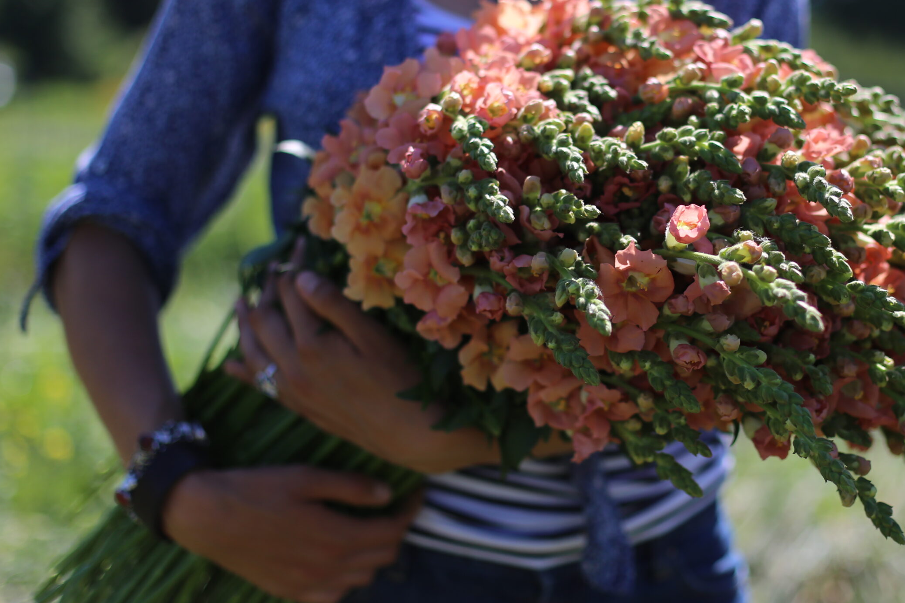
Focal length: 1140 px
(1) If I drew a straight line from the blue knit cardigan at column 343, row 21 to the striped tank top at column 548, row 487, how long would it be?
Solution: 0.332 m
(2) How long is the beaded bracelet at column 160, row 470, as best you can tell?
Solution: 0.071 m
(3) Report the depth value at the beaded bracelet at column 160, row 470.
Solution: 0.718 m
